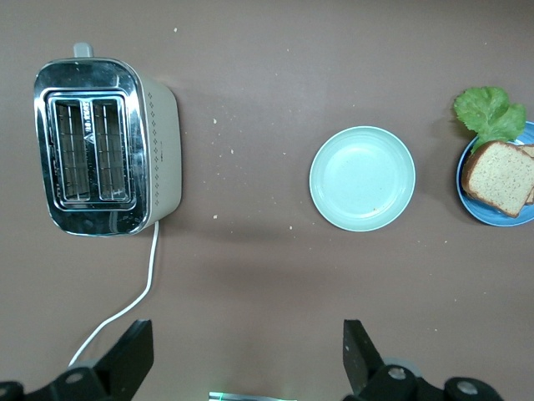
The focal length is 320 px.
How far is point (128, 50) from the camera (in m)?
0.60
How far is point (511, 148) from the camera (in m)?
0.57
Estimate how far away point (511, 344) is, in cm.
68.0
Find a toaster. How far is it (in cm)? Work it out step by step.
Position in the image: (108, 125)
Edge pixels: (103, 58), (114, 234)
Size in the image = sqrt((114 - 103)**2 + (234 - 58)**2) = 176 px
True size ~ 24.3 cm
Depth = focal length * true size / size in the image = 320 * 24.3 / 176 = 44.2 cm
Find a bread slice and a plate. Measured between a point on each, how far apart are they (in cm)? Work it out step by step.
Bread slice: at (497, 173), depth ~ 58.6 cm
Plate: at (362, 173), depth ~ 62.1 cm
Offset across the image ~ 23.8 cm
Depth offset = 62.1 - 58.6 = 3.5 cm
Straight-line distance = sqrt(offset across the image**2 + depth offset**2) = sqrt(23.8**2 + 3.5**2) = 24.1 cm
